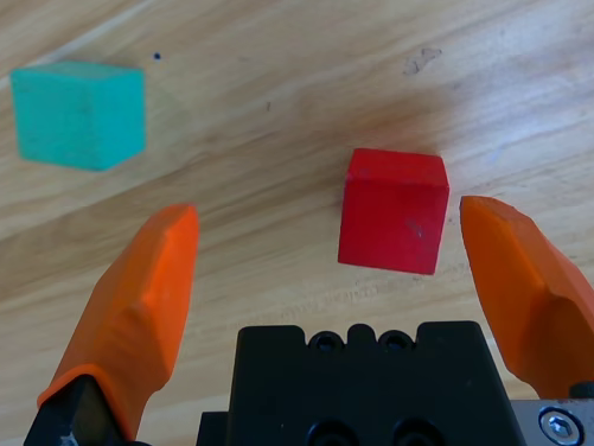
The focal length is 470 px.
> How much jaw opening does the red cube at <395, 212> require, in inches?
About 1.6 inches
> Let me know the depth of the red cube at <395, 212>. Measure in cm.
About 18.3 centimeters
